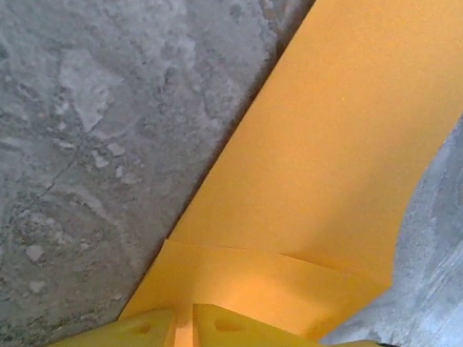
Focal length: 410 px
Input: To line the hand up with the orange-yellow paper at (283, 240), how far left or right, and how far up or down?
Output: Right by 2.6 cm, up by 1.1 cm.
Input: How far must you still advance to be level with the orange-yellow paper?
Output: Around 1.8 cm.
